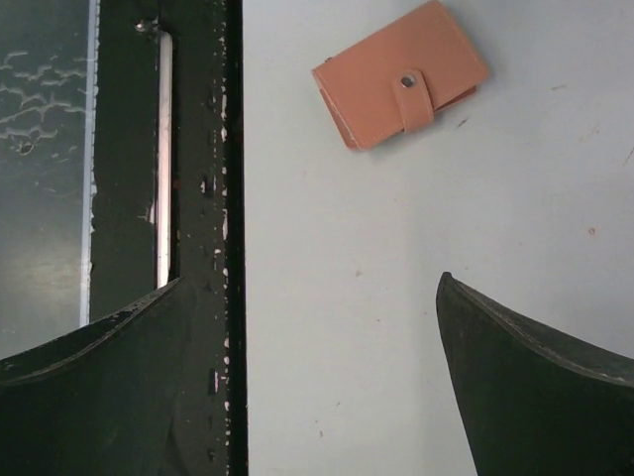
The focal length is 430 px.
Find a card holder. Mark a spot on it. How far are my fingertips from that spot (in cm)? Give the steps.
Where the fingertips would meet: at (315, 286), depth ≈ 14.9 cm
Card holder: at (413, 68), depth ≈ 30.4 cm
Ahead = object depth - fingertip depth = 30.4 - 14.9 = 15.5 cm
Right of the fingertips ≈ 6.9 cm
Down from the fingertips ≈ -13.8 cm
Total distance = sqrt(ahead^2 + right^2 + down^2) = sqrt(15.5^2 + 6.9^2 + (-13.8)^2) = 21.9 cm
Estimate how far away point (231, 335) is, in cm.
32.7
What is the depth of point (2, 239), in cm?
36.9
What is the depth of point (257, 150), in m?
0.341
